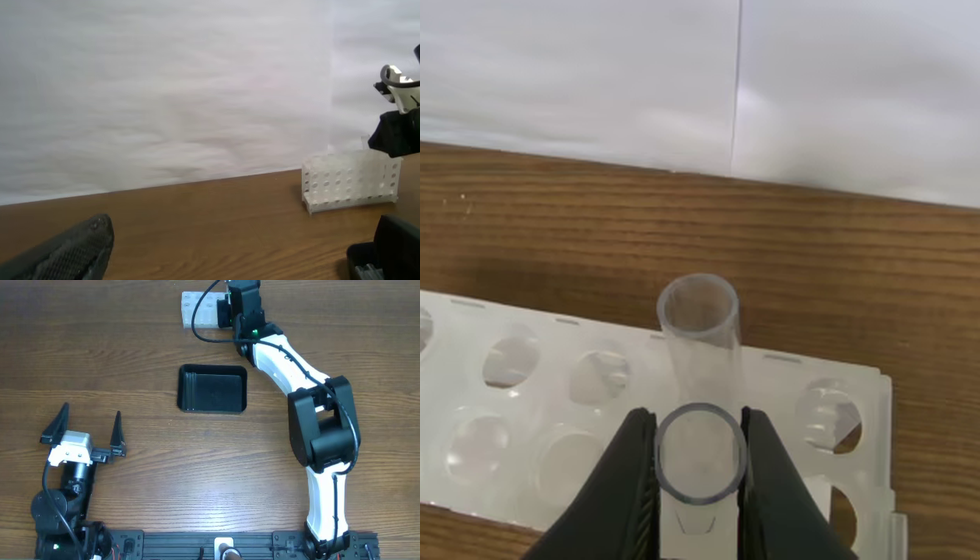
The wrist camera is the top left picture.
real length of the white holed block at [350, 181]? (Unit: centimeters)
19.0 centimeters
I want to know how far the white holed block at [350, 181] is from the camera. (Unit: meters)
0.508 meters
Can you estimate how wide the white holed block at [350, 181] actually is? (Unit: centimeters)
10.6 centimeters
